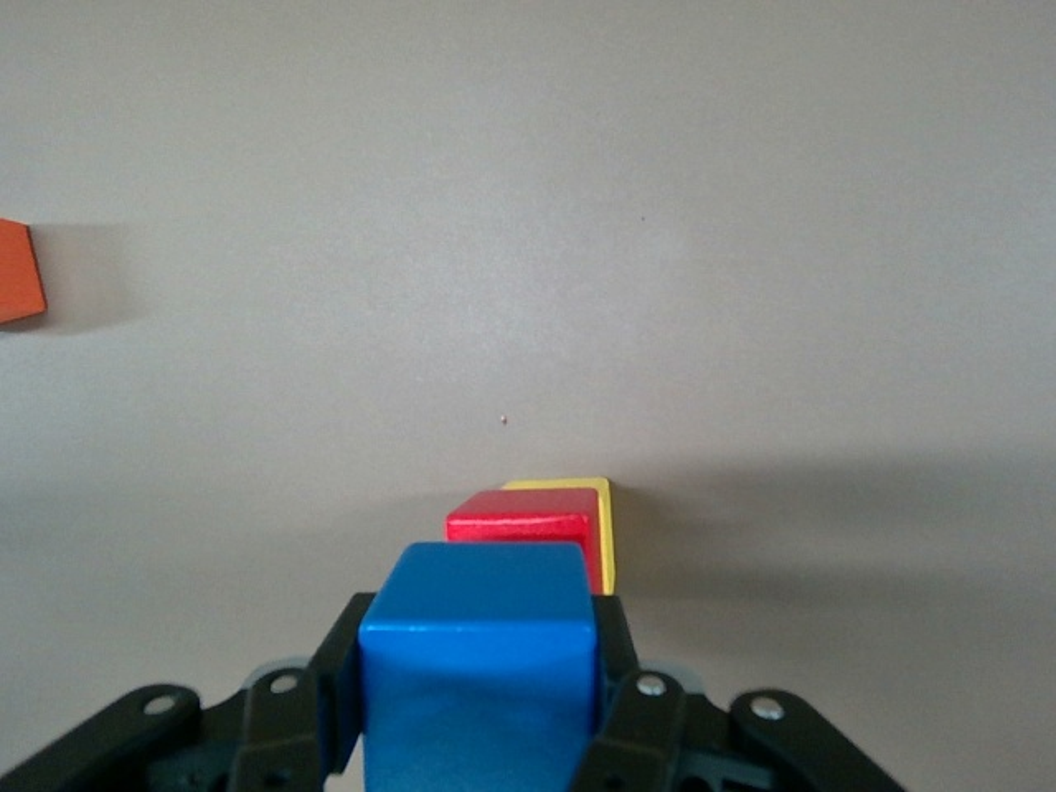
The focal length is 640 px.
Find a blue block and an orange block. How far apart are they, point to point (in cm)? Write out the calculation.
Blue block: pixel (479, 634), depth ≈ 12.3 cm
Orange block: pixel (23, 301), depth ≈ 32.8 cm
Gap across the image ≈ 27.1 cm
Depth gap = 32.8 - 12.3 = 20.5 cm
Straight-line distance = sqrt(gap across the image^2 + depth gap^2) = sqrt(27.1^2 + 20.5^2) = 34.0 cm
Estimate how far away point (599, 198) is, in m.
0.296
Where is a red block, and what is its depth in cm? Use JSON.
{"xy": [497, 515], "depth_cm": 20.8}
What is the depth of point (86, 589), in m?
0.347
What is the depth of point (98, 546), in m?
0.344
